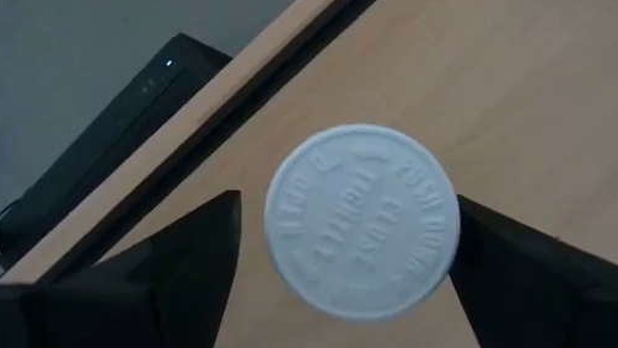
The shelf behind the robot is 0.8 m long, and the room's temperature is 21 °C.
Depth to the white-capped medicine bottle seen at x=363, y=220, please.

The depth is 0.080 m.

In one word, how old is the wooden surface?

Unknown

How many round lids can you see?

You can see one round lid.

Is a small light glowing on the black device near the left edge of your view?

Yes, a small light is glowing on it.

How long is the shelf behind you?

The shelf behind me is 0.8 m long.

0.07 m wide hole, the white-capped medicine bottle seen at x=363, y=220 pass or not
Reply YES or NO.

YES

